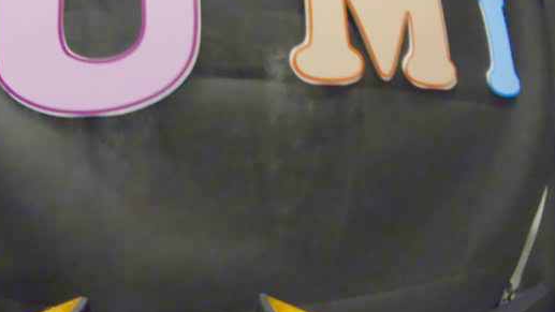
The depth at the point at [15, 1] is 30 cm.
Of the black cloth wall at [241, 197] and the point at [91, 101], the camera is farther from the black cloth wall at [241, 197].
The picture puts the point at [332, 221] at a depth of 50 cm.
The point at [97, 161] lies at roughly 38 cm from the camera.
